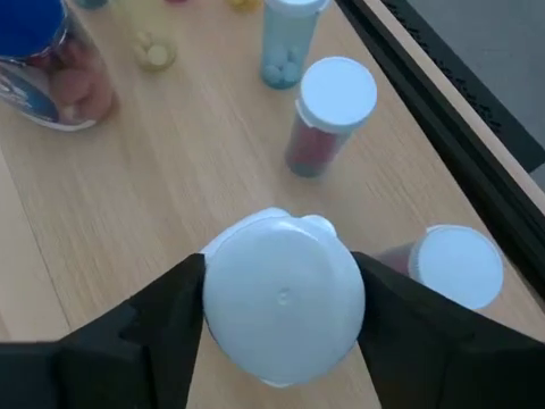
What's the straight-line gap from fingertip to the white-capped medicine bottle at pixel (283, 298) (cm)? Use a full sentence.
From the fingertips, the distance to the white-capped medicine bottle at pixel (283, 298) comes to 2.5 cm.
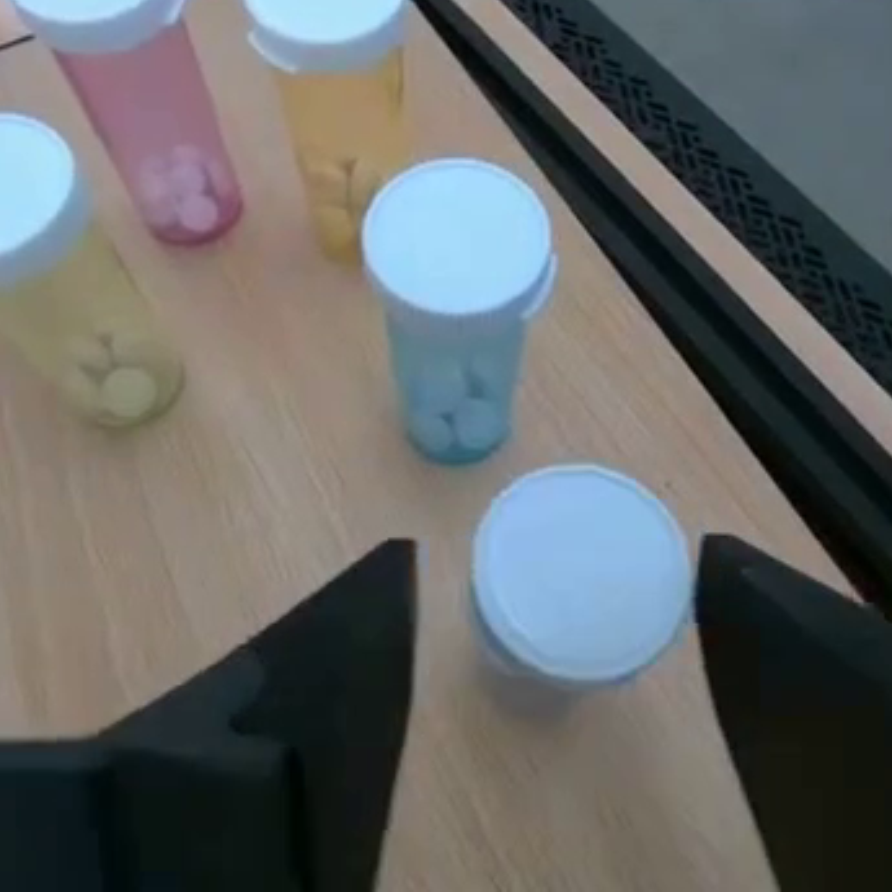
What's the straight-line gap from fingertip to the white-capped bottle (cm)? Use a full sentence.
From the fingertips, the distance to the white-capped bottle comes to 1.0 cm.
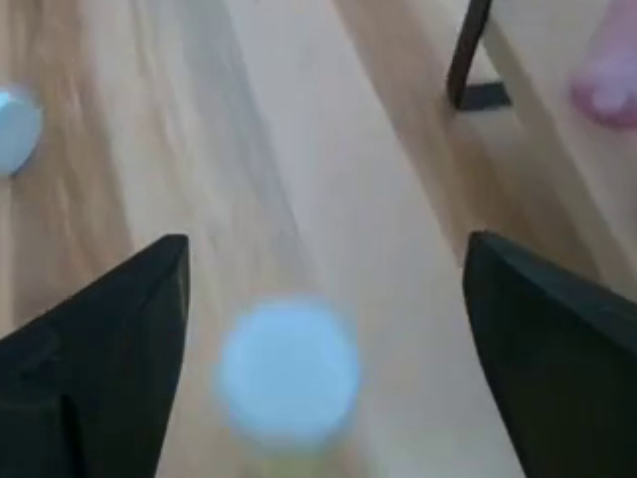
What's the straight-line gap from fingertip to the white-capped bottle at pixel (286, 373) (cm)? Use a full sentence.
From the fingertips, the distance to the white-capped bottle at pixel (286, 373) comes to 2.2 cm.
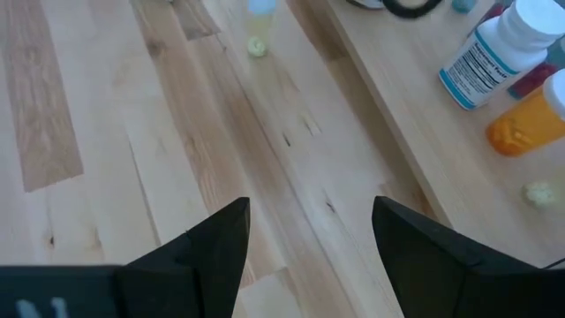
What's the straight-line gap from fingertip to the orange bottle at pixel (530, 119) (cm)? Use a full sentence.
From the fingertips, the distance to the orange bottle at pixel (530, 119) comes to 21.9 cm.
